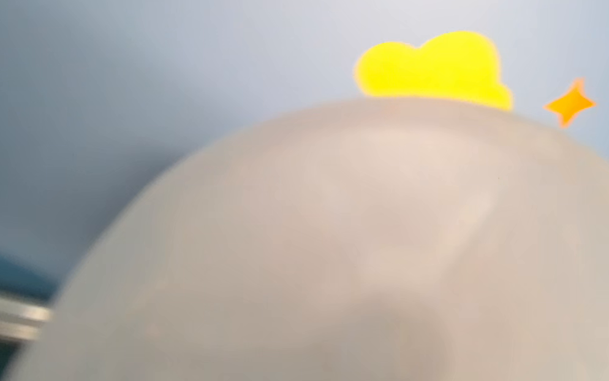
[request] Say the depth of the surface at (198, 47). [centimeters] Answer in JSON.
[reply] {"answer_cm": 40.0}
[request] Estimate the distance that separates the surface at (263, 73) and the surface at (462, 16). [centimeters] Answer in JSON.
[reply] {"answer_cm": 21.3}
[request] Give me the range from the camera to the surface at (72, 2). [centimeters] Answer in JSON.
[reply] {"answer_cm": 37.0}
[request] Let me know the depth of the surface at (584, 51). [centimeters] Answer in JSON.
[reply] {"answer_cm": 43.5}
